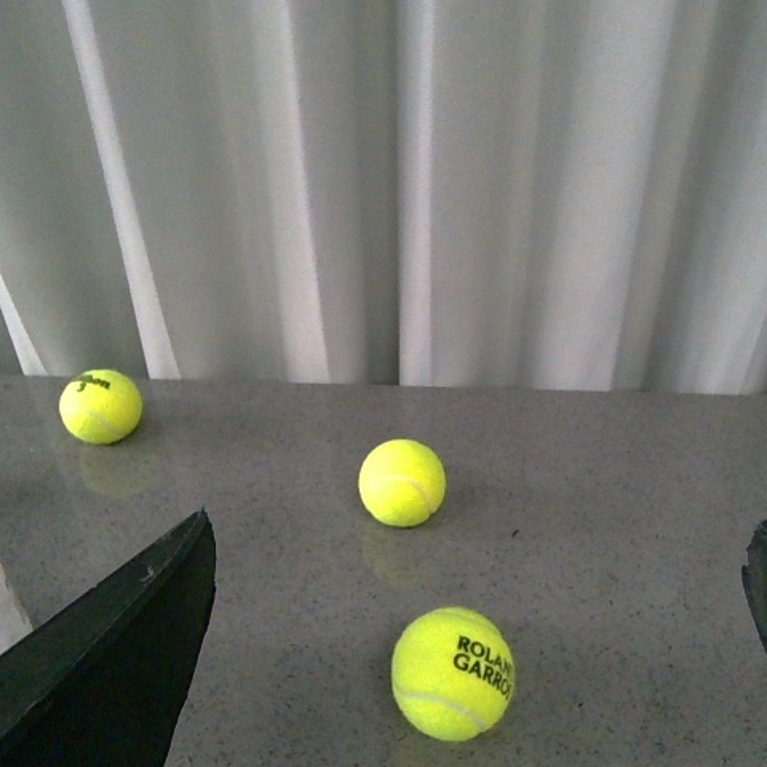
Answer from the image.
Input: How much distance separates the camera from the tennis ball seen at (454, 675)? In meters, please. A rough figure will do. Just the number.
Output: 0.33
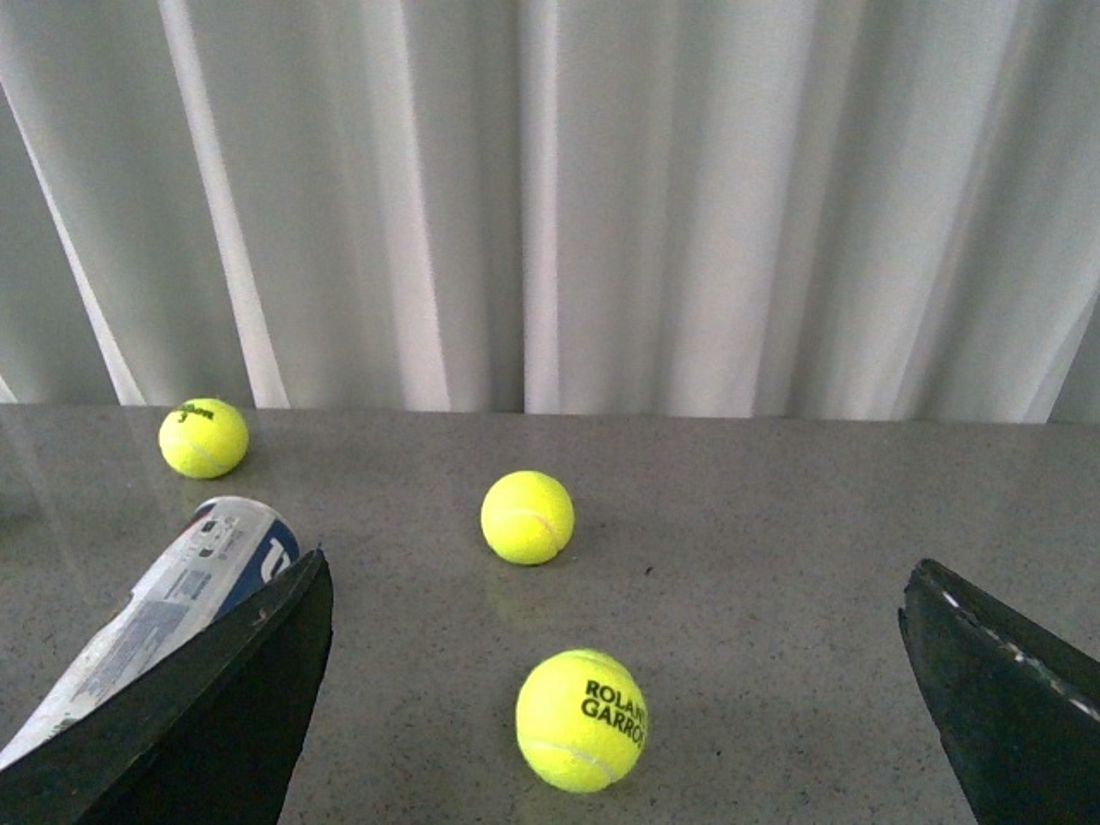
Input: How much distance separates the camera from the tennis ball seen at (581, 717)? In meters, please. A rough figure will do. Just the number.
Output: 0.33
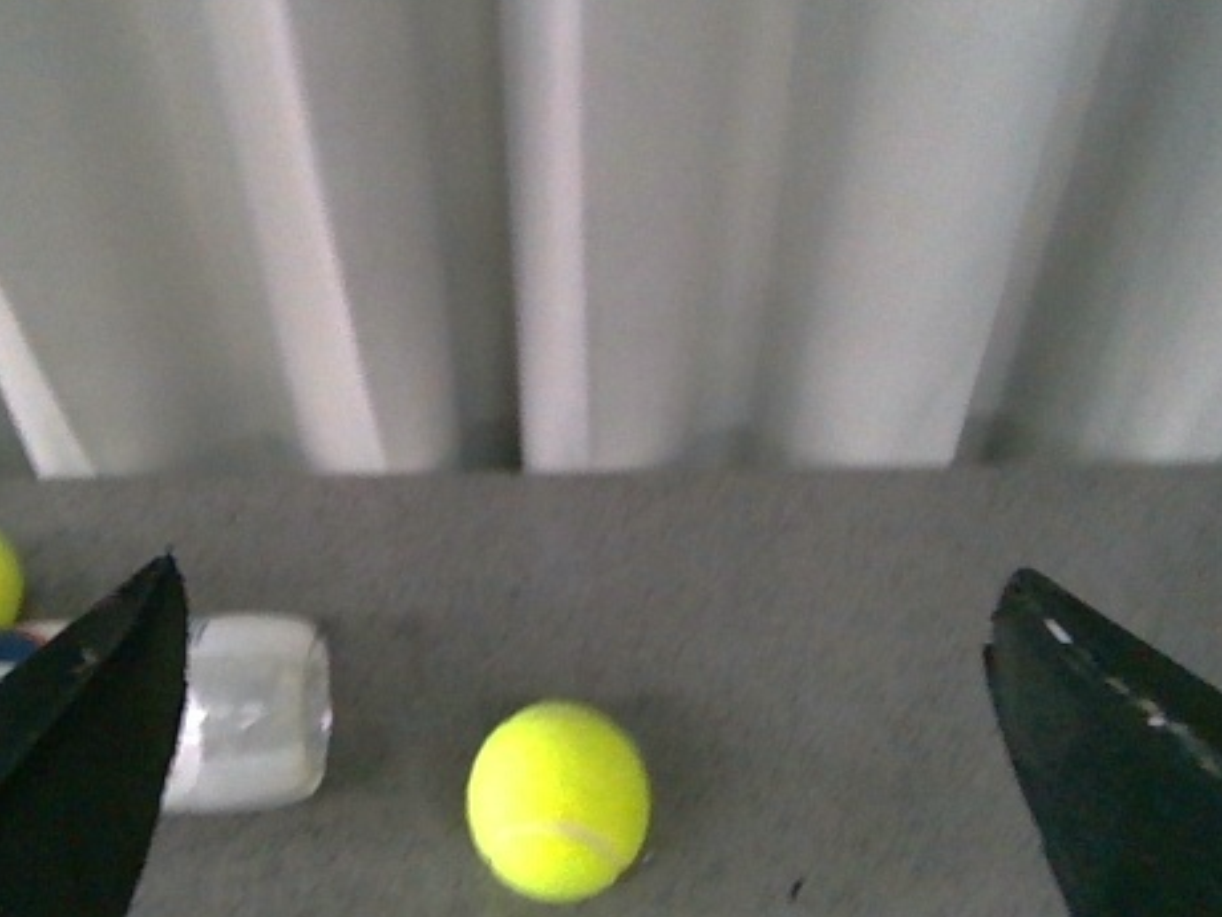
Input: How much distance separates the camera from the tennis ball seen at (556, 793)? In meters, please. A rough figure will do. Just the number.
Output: 0.38
